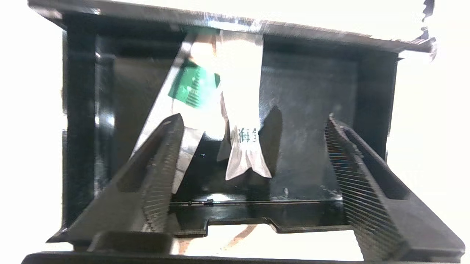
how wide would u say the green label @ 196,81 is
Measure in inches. That'd be about 1.1 in.
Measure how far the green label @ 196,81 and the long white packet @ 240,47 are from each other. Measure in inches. Estimated: 1.5 in.
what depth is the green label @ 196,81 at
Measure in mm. 165 mm.
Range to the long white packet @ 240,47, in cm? Approximately 15.8 cm.
